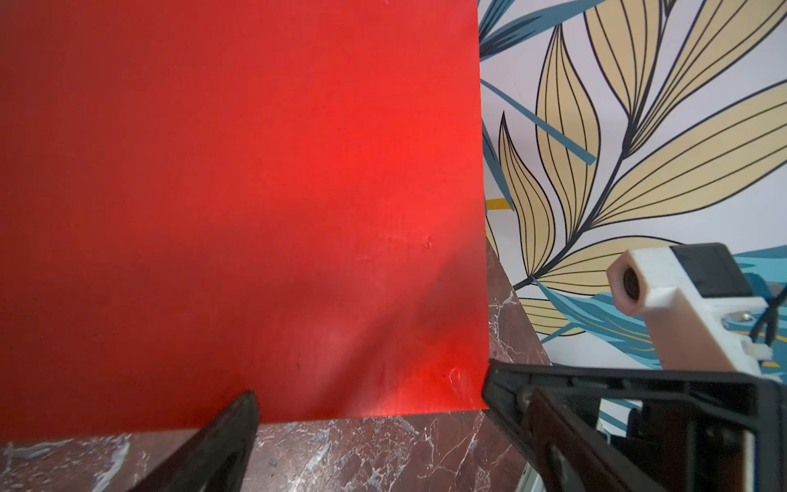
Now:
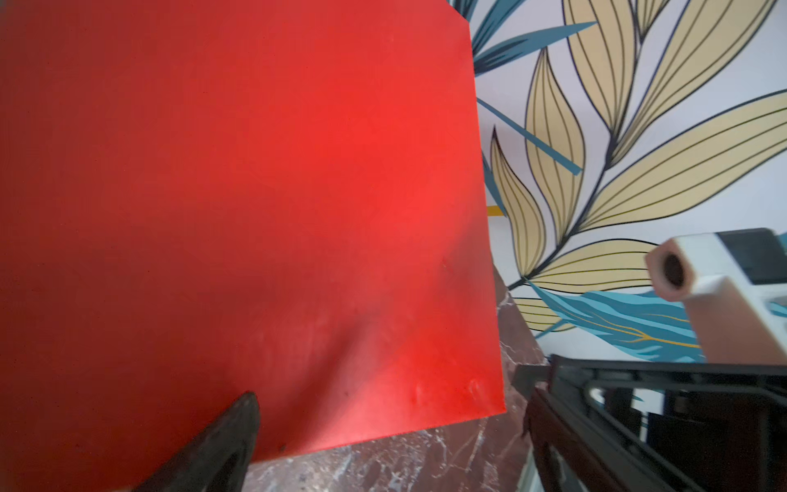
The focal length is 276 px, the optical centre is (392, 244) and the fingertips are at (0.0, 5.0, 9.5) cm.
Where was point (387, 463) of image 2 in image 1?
[368, 457]
